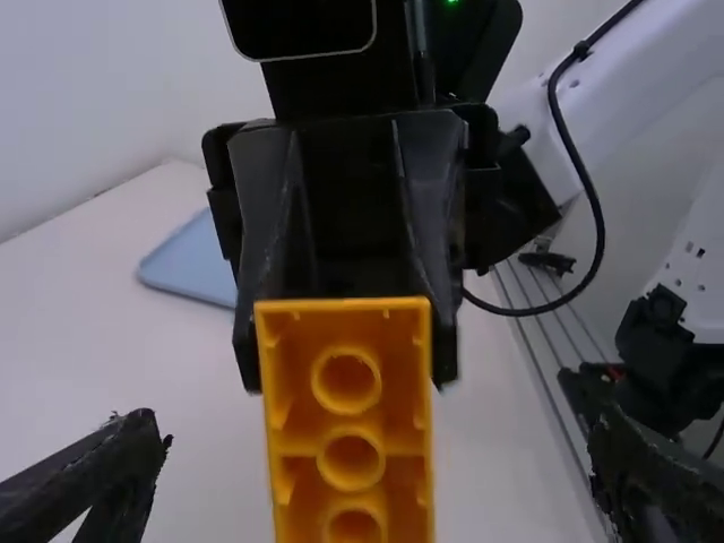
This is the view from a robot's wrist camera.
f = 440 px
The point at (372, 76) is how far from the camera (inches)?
5.5 inches
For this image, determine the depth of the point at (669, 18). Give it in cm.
22.5 centimeters
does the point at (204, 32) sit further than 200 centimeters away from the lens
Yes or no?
no
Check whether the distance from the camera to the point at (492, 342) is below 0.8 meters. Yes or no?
yes
